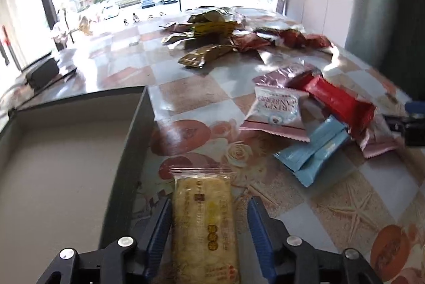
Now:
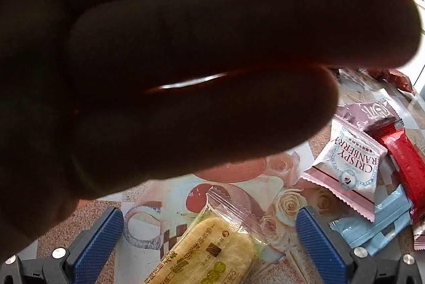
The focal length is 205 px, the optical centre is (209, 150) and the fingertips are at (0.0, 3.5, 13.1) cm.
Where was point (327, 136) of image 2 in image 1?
[255, 100]
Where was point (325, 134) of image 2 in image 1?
[254, 99]
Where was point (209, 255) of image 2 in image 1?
[199, 202]
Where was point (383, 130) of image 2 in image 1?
[303, 81]
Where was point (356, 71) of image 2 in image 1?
[273, 46]
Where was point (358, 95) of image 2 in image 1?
[278, 64]
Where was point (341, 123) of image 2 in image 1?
[262, 87]
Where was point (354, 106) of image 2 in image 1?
[273, 73]
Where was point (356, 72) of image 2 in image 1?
[273, 48]
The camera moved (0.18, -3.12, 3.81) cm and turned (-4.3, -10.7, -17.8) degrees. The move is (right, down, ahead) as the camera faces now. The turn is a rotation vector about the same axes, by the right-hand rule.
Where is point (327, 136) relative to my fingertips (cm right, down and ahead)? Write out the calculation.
Match in image 1: (255, 100)
Lens distortion: significant, but it mostly cancels in the depth
With the camera's turn undone = (255, 100) rotated by (4.3, 10.7, 17.8) degrees = (315, 104)
Shift in y = 104 - 136 = -32 px
Pixels from centre = 104 - 150 = -46 px
Depth = (focal length · move down - pixels from centre · move ahead) / shift = (205 · (-3.12) - (-46) · 3.81) / (-32) = (-639.6 - (-175.26)) / (-32) = -464.34 / (-32) = 14.5 cm
Right of the camera ≈ 9.5 cm
Down from the camera ≈ -1.1 cm
Offset = (right, down, depth) - fingertips = (9.5, -1.1, 14.5) - (0.0, 3.5, 13.1) = (9.5, -4.6, 1.4) cm
Between the fingers? no
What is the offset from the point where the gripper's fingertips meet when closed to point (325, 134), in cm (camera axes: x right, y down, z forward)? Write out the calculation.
Match in image 1: (254, 99)
Lens distortion: significant, but it mostly cancels in the depth
With the camera's turn undone = (254, 99) rotated by (4.3, 10.7, 17.8) degrees = (315, 102)
Shift in y = 102 - 134 = -32 px
Pixels from centre = 102 - 150 = -48 px
Depth = (focal length · move down - pixels from centre · move ahead) / shift = (205 · (-3.12) - (-48) · 3.81) / (-32) = (-639.6 - (-182.88)) / (-32) = -456.72 / (-32) = 14.3 cm
Right of the camera ≈ 9.2 cm
Down from the camera ≈ -1.3 cm
Offset = (right, down, depth) - fingertips = (9.2, -1.3, 14.3) - (0.0, 3.5, 13.1) = (9.2, -4.8, 1.2) cm
Between the fingers? no
